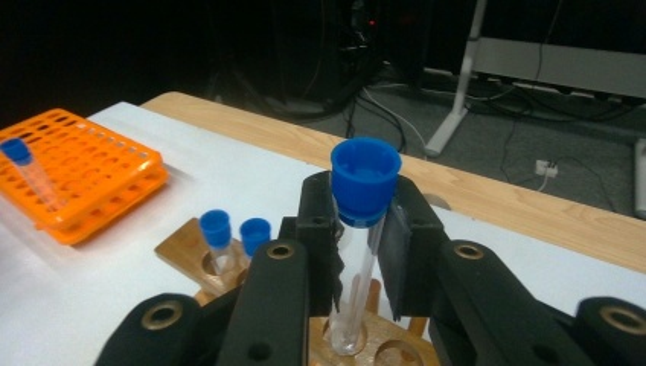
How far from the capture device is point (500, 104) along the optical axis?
1.737 meters

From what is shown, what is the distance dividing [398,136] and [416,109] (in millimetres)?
298

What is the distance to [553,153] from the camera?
55.48 inches

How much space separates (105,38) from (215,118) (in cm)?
88.9

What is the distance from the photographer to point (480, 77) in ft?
6.373

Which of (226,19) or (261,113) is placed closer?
(226,19)

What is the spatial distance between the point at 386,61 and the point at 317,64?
774 millimetres

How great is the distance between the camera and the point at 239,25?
1.486 meters

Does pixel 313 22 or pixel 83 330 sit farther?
pixel 313 22

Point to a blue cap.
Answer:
[364, 183]

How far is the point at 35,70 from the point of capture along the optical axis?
97.0 cm

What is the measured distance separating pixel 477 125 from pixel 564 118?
429 mm

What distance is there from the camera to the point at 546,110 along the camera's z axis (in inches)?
65.85

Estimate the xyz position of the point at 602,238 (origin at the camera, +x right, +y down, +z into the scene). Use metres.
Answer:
(0.280, 0.056, 0.329)

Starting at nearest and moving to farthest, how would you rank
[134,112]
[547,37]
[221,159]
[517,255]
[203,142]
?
[517,255]
[221,159]
[203,142]
[134,112]
[547,37]

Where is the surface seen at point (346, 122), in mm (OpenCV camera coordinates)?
(126, -310, 1722)

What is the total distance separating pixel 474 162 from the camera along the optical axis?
1.392m

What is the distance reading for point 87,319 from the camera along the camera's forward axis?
27.4 cm
